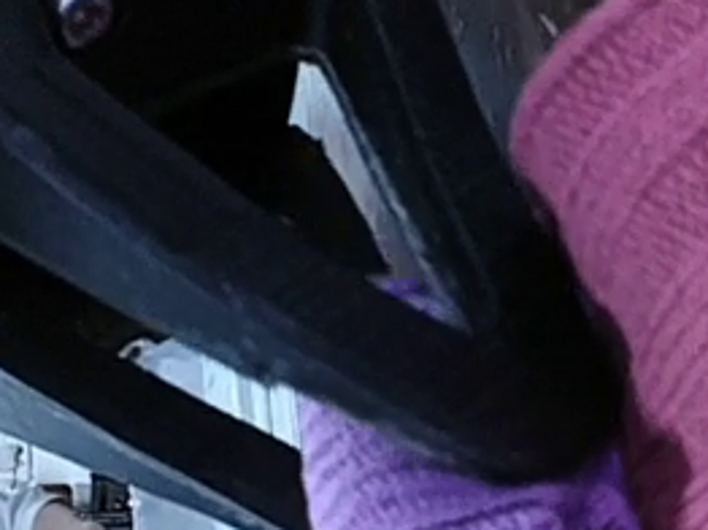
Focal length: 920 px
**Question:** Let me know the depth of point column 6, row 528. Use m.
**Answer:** Close to 0.979 m.

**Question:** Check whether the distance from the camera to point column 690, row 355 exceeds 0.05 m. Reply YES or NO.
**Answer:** YES.

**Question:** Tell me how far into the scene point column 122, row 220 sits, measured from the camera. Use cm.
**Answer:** Somewhere near 7.9 cm.

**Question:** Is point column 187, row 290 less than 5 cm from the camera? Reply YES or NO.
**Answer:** NO.

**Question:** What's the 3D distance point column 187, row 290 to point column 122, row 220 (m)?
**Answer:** roughly 0.008 m

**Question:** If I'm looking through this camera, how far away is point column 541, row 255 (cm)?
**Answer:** 9.2 cm from the camera.

